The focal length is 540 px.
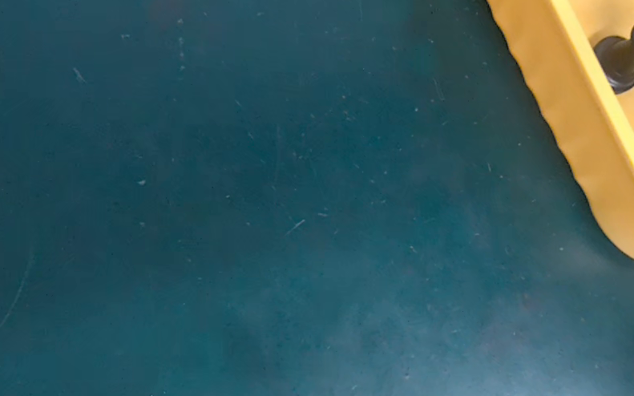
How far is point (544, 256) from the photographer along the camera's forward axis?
8.82 inches

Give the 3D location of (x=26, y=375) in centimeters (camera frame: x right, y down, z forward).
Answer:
(-9.8, 5.9, 21.6)

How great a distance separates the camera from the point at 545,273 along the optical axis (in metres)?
0.223

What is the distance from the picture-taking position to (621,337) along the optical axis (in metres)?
0.219

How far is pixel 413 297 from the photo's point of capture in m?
0.221

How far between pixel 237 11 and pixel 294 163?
64 mm

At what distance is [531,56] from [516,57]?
1.3 cm

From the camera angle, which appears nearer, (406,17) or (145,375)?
(145,375)

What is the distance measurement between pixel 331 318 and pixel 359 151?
0.215 feet

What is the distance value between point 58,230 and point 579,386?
8.50 inches

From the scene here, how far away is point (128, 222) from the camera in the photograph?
0.224m

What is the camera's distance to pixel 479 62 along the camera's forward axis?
0.776 feet

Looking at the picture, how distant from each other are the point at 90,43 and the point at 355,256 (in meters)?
0.128

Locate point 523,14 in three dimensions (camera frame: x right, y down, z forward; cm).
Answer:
(8.3, -6.9, 20.5)

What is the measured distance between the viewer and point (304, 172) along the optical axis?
0.228m

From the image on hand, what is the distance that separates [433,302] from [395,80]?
0.091 m

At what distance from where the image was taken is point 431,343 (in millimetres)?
218

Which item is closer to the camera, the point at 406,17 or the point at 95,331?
the point at 95,331

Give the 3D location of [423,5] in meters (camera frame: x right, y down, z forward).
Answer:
(0.050, -0.082, 0.240)

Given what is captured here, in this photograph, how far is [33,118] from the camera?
0.753 ft
